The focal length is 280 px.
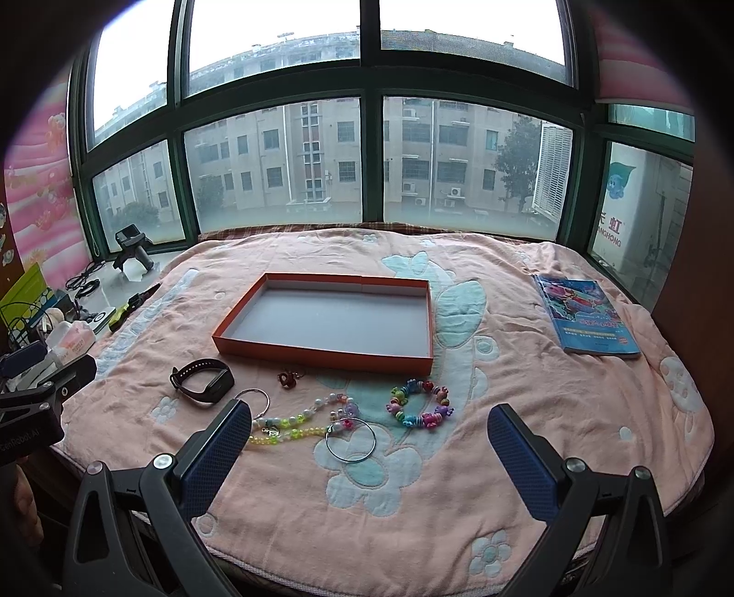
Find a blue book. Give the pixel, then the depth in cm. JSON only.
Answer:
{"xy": [585, 315], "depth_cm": 40.1}

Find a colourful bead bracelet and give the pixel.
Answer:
[420,404]

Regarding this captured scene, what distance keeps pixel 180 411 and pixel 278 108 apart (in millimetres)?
743

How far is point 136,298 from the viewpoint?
1.622 ft

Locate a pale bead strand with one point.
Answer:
[303,420]

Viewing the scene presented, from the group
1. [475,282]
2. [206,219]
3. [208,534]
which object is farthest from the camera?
[206,219]

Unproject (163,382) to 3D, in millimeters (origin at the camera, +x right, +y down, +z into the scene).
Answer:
(-289, 91, 315)

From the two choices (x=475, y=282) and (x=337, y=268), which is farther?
(x=337, y=268)

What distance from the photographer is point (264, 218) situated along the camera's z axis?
30.93 inches

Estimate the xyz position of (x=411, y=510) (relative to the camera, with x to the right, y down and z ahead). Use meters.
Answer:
(0.037, 0.165, 0.199)

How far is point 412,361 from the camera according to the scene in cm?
32.0

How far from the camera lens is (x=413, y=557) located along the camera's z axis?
0.525 feet

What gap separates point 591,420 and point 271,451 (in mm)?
365

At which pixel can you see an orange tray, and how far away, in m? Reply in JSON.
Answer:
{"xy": [321, 354], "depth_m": 0.333}

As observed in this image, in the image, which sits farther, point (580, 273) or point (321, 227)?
point (321, 227)

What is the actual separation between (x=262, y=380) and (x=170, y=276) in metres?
0.48

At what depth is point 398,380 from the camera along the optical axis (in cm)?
32.8

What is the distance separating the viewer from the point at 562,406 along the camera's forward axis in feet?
0.89

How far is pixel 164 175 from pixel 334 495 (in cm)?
102.6

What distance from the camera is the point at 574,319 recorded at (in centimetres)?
39.4

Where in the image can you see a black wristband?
(202, 381)

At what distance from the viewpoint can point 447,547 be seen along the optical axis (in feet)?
0.54
